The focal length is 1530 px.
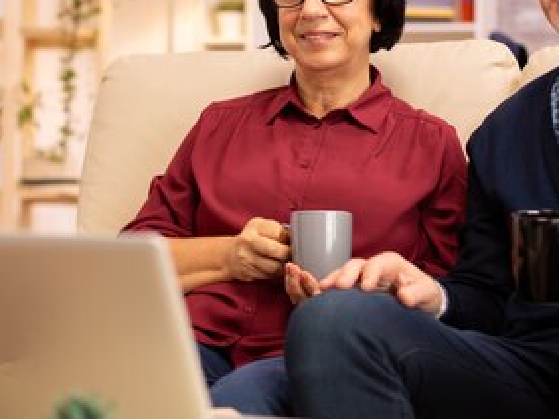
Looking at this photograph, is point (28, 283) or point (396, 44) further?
point (396, 44)

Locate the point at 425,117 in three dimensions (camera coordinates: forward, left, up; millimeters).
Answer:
(2259, -216, 136)

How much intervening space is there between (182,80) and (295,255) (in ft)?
2.23

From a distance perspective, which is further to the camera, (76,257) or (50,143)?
(50,143)

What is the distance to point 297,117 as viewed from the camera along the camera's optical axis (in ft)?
7.53

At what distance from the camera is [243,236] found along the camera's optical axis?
2.06 m

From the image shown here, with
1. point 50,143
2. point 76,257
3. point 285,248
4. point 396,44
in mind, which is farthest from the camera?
point 50,143

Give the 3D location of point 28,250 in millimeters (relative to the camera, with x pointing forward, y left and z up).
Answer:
(1189, 195, -31)

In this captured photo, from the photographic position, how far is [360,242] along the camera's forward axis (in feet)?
7.03

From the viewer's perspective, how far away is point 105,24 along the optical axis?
485cm

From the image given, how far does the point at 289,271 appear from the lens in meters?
1.92

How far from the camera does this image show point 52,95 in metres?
5.44

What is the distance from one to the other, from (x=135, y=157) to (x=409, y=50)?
0.48m

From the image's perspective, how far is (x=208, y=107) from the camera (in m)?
2.38

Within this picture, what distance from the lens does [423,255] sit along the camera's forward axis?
85.2 inches

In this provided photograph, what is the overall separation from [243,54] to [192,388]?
141cm

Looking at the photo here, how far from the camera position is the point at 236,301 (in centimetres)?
216

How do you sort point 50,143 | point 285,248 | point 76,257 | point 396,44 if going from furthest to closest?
point 50,143
point 396,44
point 285,248
point 76,257

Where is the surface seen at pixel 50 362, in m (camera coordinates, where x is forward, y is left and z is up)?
(1.26, 0.19, -0.13)

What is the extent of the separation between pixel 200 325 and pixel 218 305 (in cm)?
4

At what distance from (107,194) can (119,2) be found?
3.73 m

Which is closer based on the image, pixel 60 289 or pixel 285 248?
pixel 60 289

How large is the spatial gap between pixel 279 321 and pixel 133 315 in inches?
38.4
